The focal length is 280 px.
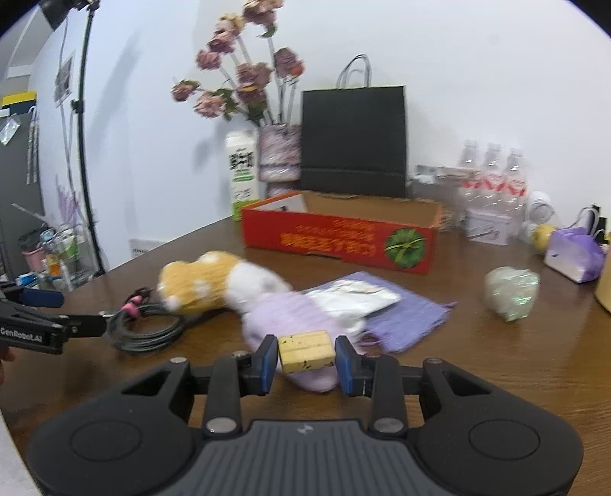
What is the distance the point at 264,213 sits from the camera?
0.452 meters

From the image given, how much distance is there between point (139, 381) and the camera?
70mm

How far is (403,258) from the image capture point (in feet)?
1.238

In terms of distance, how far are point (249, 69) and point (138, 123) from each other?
75.0 centimetres

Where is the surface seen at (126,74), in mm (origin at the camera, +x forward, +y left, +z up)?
(833, 806, 900)

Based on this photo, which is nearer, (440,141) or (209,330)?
(209,330)

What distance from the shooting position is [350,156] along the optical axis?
589 mm

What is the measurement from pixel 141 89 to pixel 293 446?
1317 millimetres

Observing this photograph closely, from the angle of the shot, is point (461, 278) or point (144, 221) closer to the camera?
point (461, 278)

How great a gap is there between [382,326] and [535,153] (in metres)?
0.652

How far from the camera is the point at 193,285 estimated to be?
0.253 meters

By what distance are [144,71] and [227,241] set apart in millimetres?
972

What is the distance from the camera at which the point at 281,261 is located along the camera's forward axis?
0.435 metres

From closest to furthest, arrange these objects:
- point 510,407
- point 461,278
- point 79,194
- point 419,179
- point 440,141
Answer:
point 510,407 → point 461,278 → point 419,179 → point 440,141 → point 79,194

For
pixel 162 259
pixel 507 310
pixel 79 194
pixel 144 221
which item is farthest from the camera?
pixel 79 194

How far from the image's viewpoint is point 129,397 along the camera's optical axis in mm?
59

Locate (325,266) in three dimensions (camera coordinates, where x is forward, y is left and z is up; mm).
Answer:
(412, -27, 12)

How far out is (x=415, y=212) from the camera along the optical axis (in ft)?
1.802

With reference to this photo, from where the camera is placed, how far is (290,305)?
22.2 cm

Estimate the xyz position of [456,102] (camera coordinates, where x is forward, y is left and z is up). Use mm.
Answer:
(527, -366, 422)

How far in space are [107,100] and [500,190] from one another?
1.624m

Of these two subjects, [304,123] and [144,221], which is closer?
[304,123]

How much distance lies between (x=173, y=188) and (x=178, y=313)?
0.893 metres
